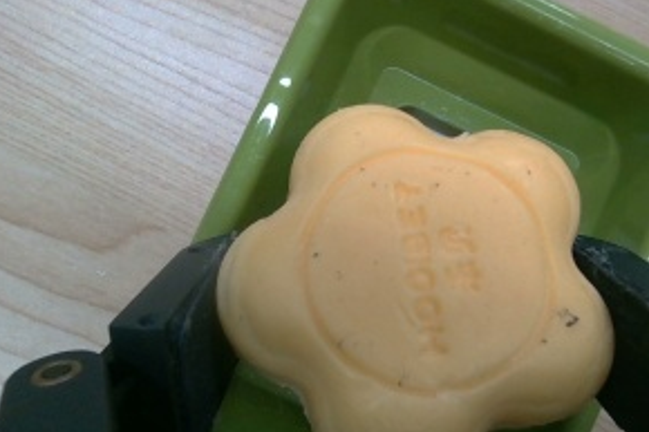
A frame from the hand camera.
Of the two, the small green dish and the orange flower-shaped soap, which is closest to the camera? The orange flower-shaped soap
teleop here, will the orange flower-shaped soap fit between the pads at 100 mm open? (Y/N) Y
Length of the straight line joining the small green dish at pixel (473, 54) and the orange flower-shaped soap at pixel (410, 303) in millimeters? 79 mm
